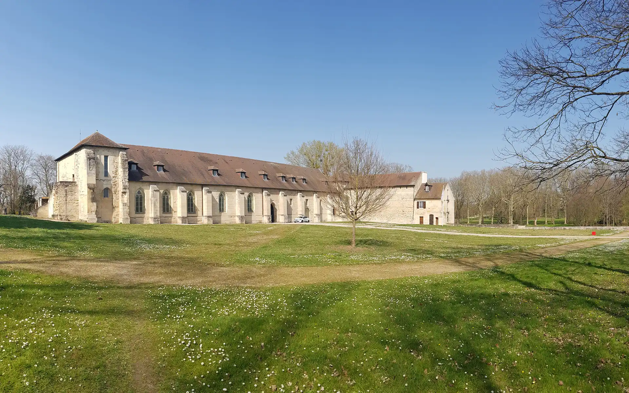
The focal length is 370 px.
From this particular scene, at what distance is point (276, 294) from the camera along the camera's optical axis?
12008mm

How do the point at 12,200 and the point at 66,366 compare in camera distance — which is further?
the point at 12,200

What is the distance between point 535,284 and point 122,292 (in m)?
14.2

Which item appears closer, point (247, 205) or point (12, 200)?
point (247, 205)

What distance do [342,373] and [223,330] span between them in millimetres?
3112

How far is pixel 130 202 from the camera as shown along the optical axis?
149 ft

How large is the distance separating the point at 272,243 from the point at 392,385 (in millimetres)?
22143

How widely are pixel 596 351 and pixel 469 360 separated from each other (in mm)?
2732

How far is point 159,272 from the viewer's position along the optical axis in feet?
50.3

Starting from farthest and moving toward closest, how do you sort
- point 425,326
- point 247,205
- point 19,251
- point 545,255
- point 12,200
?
point 12,200
point 247,205
point 545,255
point 19,251
point 425,326

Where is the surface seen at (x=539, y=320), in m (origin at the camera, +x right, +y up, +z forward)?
(5.93, -3.27, 9.64)

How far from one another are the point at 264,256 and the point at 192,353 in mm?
13265

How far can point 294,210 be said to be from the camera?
63.5 m

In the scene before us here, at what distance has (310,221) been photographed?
64.0 m

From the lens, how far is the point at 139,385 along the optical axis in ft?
21.9

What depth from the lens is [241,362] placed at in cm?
775

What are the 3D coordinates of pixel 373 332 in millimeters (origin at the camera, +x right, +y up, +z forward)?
(1469, -3409, 9125)

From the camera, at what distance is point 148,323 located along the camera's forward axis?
9023 mm

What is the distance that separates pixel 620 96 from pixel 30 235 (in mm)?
28940

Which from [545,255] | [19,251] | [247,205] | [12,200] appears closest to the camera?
[19,251]

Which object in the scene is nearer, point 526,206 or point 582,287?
point 582,287

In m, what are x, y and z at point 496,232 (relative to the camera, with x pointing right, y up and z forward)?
(23.17, -4.60, 46.41)

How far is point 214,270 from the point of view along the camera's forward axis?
16469mm
